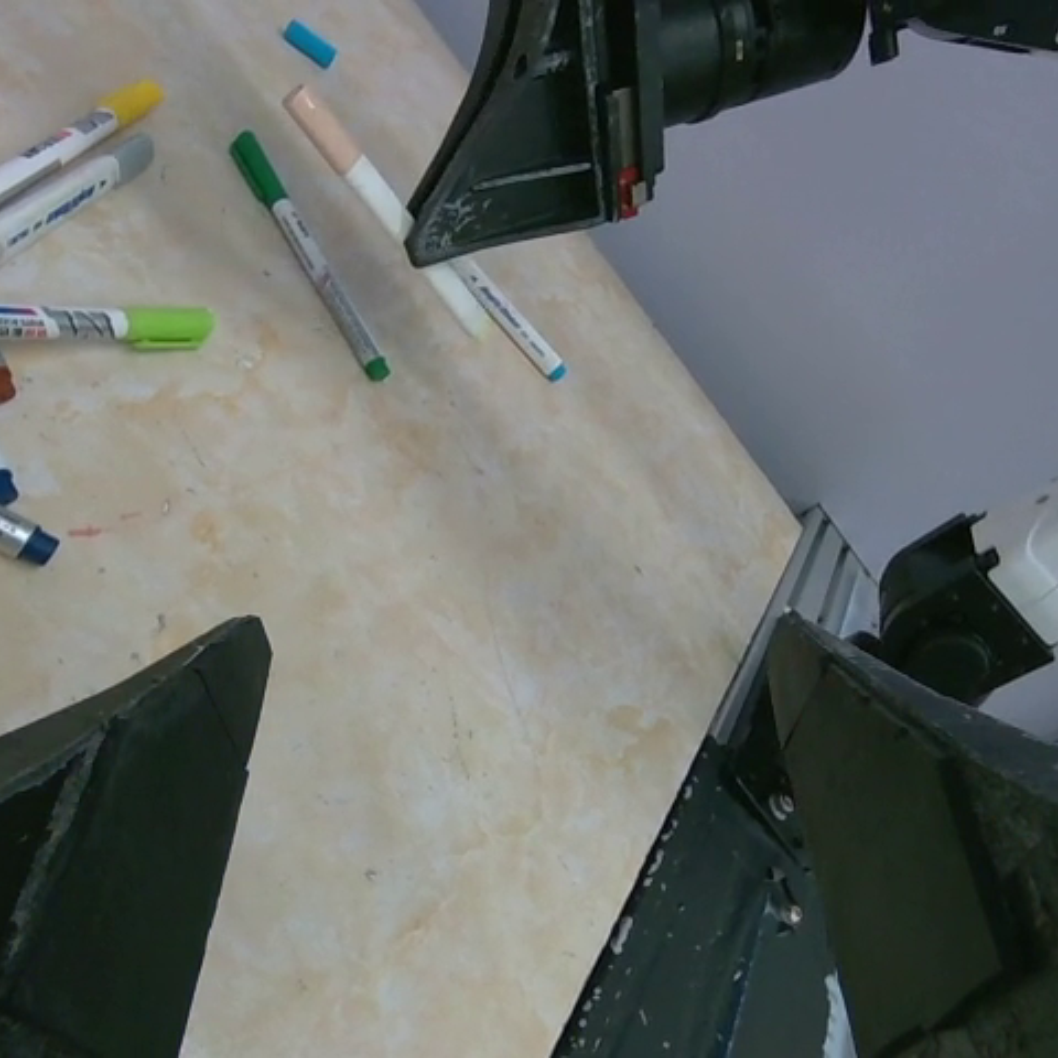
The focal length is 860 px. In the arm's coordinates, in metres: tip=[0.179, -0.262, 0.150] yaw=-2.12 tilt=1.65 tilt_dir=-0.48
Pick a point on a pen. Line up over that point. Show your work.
Pen: pixel (250, 155)
Where the gripper would land: (174, 892)
Error right in the picture ≈ -0.075 m (as if seen from straight overhead; perspective puts the point's pixel right of the landing spot)
Error up in the picture ≈ 0.326 m
Picture right, in the arm's axes = (cos(yaw), sin(yaw)) = (cos(-2.12), sin(-2.12)) = (-0.522, -0.853)
Picture up, in the arm's axes = (-sin(yaw), cos(yaw)) = (0.853, -0.522)
Move = error right × picture right + error up × picture up = -0.075 × (-0.522, -0.853) + 0.326 × (0.853, -0.522) = (0.317, -0.106) m
New position = tip + move = (0.179, -0.262) + (0.317, -0.106) = (0.496, -0.368) m
Length of the move = √(0.317² + (-0.106)²) = 0.334 m
Lined up already (within 0.02 m)? 0.334 ≥ 0.02, so no
